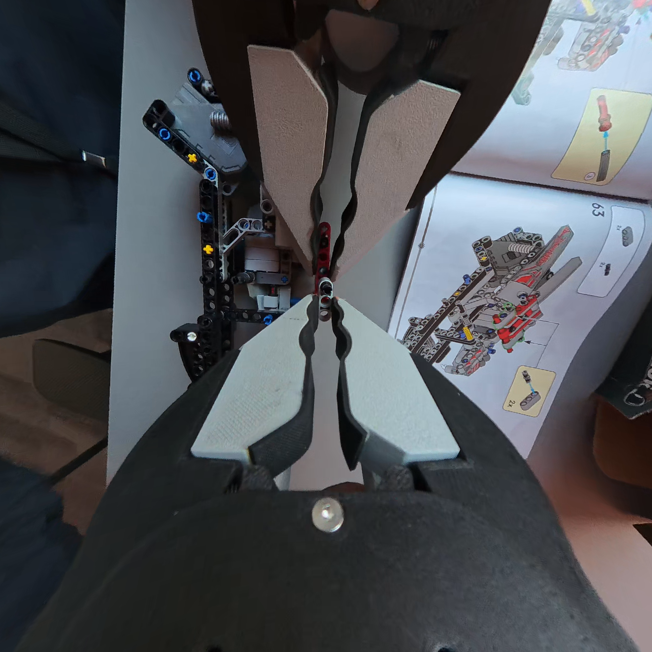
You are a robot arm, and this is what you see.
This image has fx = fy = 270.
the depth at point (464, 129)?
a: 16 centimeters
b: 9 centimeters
b
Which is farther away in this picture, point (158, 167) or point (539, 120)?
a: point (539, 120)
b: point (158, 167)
b
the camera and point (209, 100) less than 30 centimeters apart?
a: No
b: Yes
b
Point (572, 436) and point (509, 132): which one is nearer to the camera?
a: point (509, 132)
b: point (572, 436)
a
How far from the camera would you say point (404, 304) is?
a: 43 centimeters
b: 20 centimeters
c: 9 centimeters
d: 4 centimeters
b
